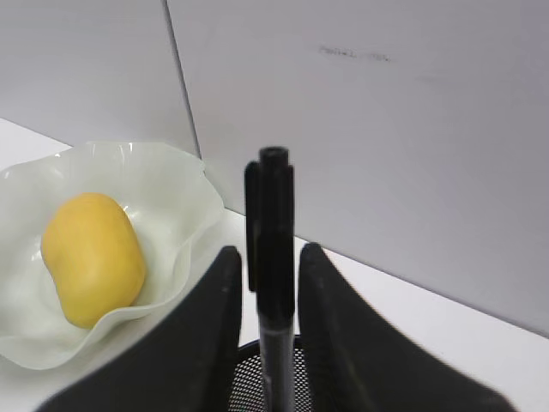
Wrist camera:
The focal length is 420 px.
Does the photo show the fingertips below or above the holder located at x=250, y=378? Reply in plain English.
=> In the photo, the fingertips are above the holder located at x=250, y=378.
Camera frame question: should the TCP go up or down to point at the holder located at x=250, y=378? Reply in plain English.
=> Down in the wrist-cam view.
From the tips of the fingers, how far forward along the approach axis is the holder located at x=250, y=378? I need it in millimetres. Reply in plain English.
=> Around 50 millimetres to go.
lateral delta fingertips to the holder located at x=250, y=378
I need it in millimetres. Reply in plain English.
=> Probably 10 millimetres left.
